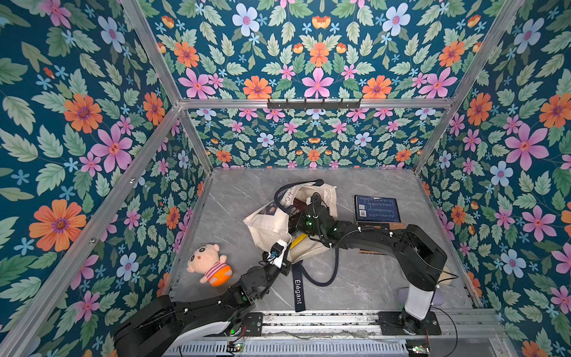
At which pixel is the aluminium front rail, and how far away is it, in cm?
(457, 332), 69.6 cm
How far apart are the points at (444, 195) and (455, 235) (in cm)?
18.8
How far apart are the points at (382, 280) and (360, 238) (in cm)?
37.2
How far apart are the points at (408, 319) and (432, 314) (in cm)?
18.7
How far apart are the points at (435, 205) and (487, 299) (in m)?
0.449
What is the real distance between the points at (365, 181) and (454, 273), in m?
0.550
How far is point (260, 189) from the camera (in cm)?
113.9
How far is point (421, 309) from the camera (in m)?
0.602
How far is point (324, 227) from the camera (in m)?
0.690
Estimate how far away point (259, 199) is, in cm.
109.5
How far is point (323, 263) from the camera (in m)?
0.893
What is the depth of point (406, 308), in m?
0.643
